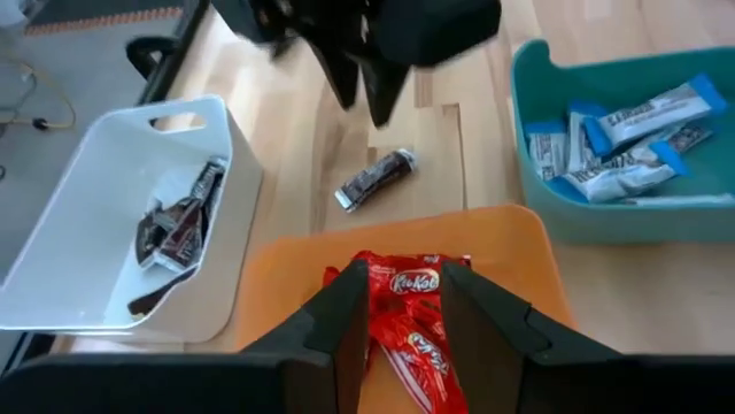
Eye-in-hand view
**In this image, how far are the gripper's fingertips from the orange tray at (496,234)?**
~14.8 centimetres.

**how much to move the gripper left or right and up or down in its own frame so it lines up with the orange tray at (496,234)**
7.1 centimetres right / 4.1 centimetres down.

